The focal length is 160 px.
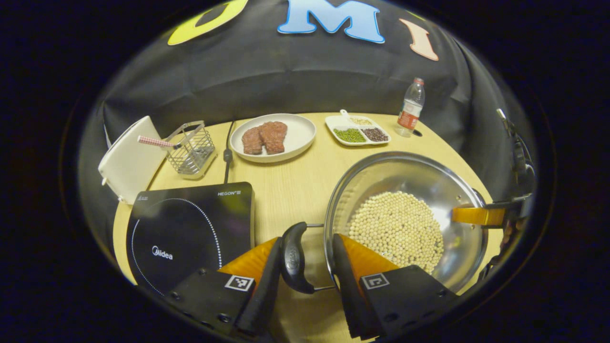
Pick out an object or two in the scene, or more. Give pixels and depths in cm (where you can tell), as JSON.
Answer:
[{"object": "white plate", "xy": [300, 136], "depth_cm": 40.0}, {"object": "power cord", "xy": [227, 155]}, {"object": "divided dish", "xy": [357, 133], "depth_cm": 39.6}, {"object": "white toaster", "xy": [127, 159]}, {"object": "wire basket", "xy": [193, 147]}, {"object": "wooden table", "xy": [291, 190], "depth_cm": 27.8}]

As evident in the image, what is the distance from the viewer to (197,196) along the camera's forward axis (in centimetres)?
19.2

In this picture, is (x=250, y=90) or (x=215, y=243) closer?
(x=215, y=243)

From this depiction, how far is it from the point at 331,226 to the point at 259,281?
0.298 feet

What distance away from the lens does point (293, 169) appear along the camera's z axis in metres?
0.317

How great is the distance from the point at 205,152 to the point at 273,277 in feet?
1.108

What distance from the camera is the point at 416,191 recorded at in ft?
0.751

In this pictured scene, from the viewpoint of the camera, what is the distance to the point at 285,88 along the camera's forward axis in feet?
1.416

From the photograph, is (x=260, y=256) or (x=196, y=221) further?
(x=196, y=221)

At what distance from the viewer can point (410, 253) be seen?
0.159m

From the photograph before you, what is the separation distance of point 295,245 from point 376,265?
7.2 centimetres

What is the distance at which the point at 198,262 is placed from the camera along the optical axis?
0.393ft

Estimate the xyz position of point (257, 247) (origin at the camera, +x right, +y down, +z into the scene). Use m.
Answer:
(-0.044, 0.078, 0.121)

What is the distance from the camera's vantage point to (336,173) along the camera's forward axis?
0.309 meters

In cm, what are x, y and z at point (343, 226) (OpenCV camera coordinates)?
(5.2, 8.2, 18.8)

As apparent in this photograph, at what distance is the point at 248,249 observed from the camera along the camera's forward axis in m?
0.143

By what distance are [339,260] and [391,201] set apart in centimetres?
17.9

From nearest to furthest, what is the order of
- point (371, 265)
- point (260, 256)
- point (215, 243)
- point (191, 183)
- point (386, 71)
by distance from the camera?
point (371, 265) < point (260, 256) < point (215, 243) < point (191, 183) < point (386, 71)
